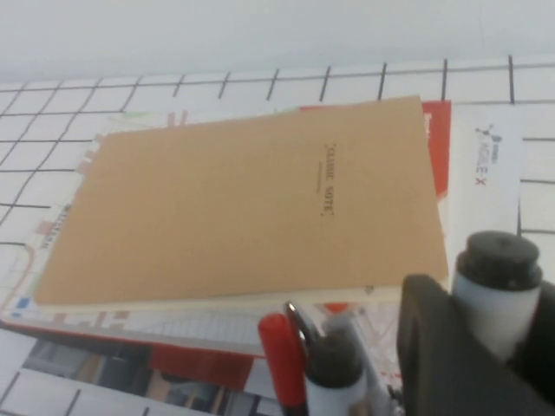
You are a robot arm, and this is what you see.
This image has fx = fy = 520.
So how far away from us is the spot at [254, 241] in this picture? I need it in mm. Answer: 268
The pen seen at [499, 295] is how far from the camera? I need it in mm. Answer: 100
what depth is the spot at [222, 105] at
I need it in mm. Answer: 457
What is the depth value of the spot at [485, 338]? I need it in mm. Answer: 102
How far does the spot at [399, 234] lie from the point of view of this shot? I need it in mm. Answer: 253
For my depth test, please say which of the spot at [90, 46] and the spot at [86, 310] is the farther object. Answer: spot at [90, 46]
